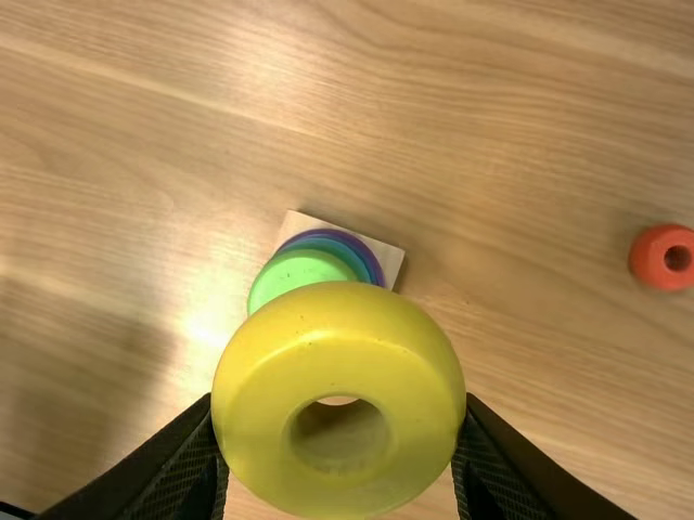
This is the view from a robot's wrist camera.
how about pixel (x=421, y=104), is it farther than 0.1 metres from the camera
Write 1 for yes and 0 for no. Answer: 1
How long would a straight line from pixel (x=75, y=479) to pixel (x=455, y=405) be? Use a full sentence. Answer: Going straight from pixel (x=75, y=479) to pixel (x=455, y=405) covers 0.363 metres.
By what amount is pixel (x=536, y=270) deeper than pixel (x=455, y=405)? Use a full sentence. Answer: The extra depth of pixel (x=536, y=270) over pixel (x=455, y=405) is 0.215 metres.
